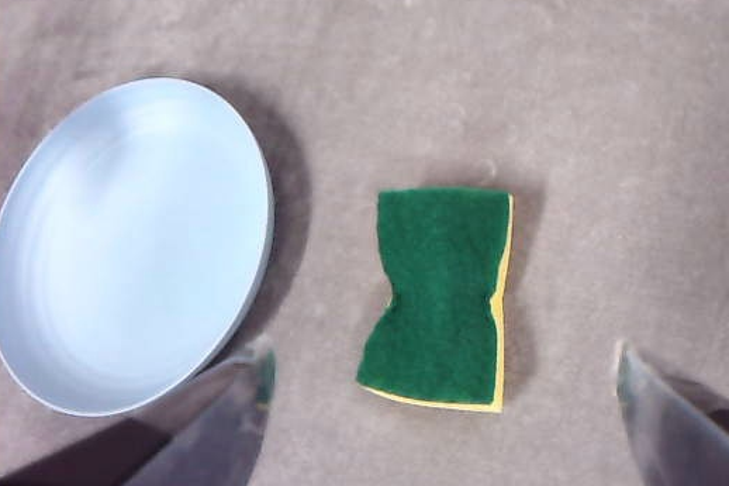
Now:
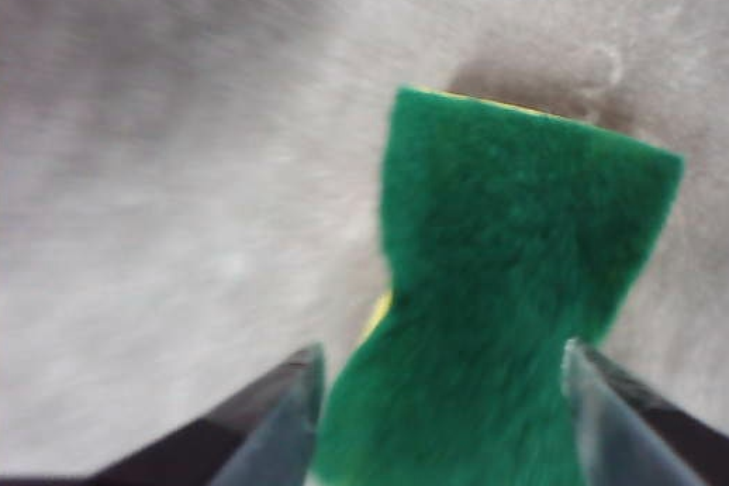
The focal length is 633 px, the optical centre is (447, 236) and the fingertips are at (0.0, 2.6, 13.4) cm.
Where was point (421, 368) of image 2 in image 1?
[404, 318]
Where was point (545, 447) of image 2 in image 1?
[467, 337]
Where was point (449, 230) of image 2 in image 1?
[409, 248]
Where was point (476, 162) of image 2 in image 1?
[415, 214]
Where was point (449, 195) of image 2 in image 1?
[406, 232]
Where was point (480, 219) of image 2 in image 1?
[420, 238]
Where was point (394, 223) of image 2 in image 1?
[386, 254]
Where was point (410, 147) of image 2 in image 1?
[387, 217]
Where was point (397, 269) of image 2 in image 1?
[391, 278]
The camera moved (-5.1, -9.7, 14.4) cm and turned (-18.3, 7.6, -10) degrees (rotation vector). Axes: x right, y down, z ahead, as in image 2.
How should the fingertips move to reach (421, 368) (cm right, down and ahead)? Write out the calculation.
In image 1: (404, 318)
Lens distortion: small
Without the rotation = (404, 318) rotated by (18.3, -7.6, 10) degrees = (321, 98)
Shift in y = 98 − 368 = -270 px
Pixels from centre = 98 − 236 = -138 px
Depth = (focal length × move down − pixels from centre × move ahead) ÷ shift = (633 × (-9.7) − (-138) × 14.4) ÷ (-270) = (-6140.1 − (-1987.2)) ÷ (-270) = -4152.9 ÷ (-270) = 15.4 cm
Right of the camera = (x − centre x) × depth ÷ focal length = (421 − 447) × 15.4 ÷ 633 = -0.6 cm
Down from the camera = (y − centre y) × depth ÷ focal length = (368 − 236) × 15.4 ÷ 633 = 3.2 cm
Offset = (right, down, depth) − fingertips = (-0.6, 3.2, 15.4) − (0.0, 2.6, 13.4) = (-0.6, 0.6, 2.0) cm
Between the fingers? no
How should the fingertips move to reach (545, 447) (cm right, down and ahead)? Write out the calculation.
In image 1: (467, 337)
Lens distortion: small
Without the rotation = (467, 337) rotated by (18.3, -7.6, 10) degrees = (382, 128)
Shift in y = 128 − 447 = -319 px
Pixels from centre = 128 − 236 = -108 px
Depth = (focal length × move down − pixels from centre × move ahead) ÷ shift = (633 × (-9.7) − (-108) × 14.4) ÷ (-319) = (-6140.1 − (-1555.2)) ÷ (-319) = -4584.9 ÷ (-319) = 14.4 cm
Right of the camera = (x − centre x) × depth ÷ focal length = (545 − 447) × 14.4 ÷ 633 = 2.2 cm
Down from the camera = (y − centre y) × depth ÷ focal length = (447 − 236) × 14.4 ÷ 633 = 4.8 cm
Offset = (right, down, depth) − fingertips = (2.2, 4.8, 14.4) − (0.0, 2.6, 13.4) = (2.2, 2.2, 1.0) cm
Between the fingers? no
